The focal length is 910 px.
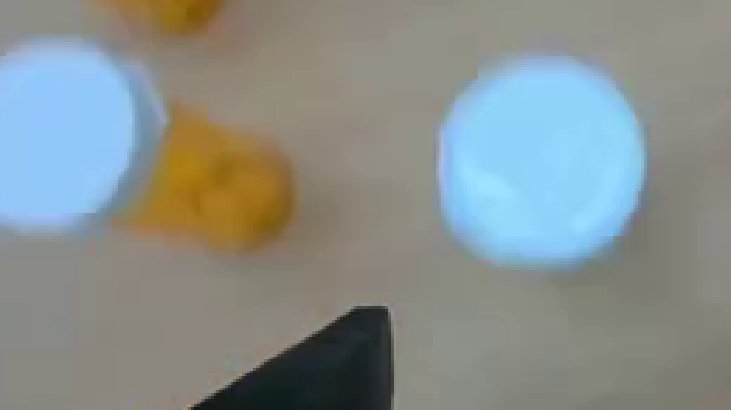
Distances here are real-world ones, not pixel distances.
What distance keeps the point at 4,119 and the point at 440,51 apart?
82 millimetres

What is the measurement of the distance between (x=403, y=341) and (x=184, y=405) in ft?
0.149

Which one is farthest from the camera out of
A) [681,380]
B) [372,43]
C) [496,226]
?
[372,43]

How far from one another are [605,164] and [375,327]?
0.111ft

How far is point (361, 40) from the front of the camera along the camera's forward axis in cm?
18.7

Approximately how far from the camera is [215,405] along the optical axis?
0.269 ft

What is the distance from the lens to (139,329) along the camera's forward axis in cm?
19.2

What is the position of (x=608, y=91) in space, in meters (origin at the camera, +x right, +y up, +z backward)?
(0.030, 0.014, -0.109)

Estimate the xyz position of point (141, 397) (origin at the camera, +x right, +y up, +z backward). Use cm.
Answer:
(-4.3, -3.8, -19.0)

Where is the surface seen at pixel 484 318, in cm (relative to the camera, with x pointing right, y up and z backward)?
(2.3, -2.2, -17.2)

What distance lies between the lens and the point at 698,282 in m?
0.161

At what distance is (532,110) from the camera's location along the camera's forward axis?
0.111 meters

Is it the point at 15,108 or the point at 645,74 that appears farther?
the point at 645,74

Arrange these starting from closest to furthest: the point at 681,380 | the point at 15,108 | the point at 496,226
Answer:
1. the point at 496,226
2. the point at 15,108
3. the point at 681,380

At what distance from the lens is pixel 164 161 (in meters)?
0.147

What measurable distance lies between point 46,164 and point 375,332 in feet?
0.187

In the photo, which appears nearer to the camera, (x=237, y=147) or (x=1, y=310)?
(x=237, y=147)

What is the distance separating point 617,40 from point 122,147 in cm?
9.5

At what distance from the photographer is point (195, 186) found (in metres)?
0.166

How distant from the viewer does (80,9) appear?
20.6cm

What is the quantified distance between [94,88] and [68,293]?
0.079m

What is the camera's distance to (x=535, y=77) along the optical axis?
111 millimetres
